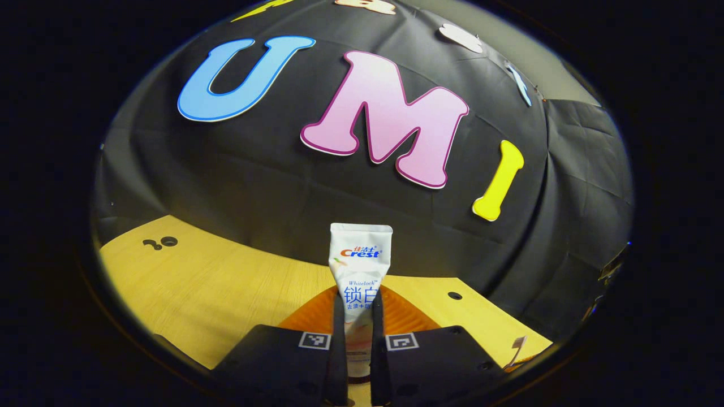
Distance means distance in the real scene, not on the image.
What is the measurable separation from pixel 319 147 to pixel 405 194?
220 mm

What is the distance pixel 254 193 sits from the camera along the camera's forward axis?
348mm

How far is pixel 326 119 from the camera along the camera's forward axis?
0.303 metres

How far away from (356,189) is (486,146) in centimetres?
39.2

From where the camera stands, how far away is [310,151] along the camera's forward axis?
328mm

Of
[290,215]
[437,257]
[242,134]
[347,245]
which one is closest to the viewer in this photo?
[347,245]

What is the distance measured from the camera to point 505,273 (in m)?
0.581

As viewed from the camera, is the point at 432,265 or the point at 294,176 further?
the point at 432,265

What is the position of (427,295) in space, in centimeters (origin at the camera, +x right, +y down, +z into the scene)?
(19.6, 29.3, 44.4)

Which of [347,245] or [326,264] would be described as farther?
[326,264]

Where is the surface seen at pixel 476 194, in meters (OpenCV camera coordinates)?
(0.331, -0.041, 0.441)

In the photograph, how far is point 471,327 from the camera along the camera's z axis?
0.978 ft

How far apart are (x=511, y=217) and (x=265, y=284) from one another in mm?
807

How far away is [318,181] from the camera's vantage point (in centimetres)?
35.9

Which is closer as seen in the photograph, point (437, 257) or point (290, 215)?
point (290, 215)

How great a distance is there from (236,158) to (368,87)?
31.8 centimetres

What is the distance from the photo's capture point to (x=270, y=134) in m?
0.298

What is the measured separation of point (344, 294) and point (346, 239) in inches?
1.83

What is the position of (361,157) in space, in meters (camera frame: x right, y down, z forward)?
(0.001, -0.112, 0.350)

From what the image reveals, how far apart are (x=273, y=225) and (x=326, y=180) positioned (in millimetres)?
179

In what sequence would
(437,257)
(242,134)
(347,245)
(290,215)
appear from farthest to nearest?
(437,257)
(290,215)
(242,134)
(347,245)

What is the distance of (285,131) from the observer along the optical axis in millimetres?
302

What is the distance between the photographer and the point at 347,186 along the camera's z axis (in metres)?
0.374
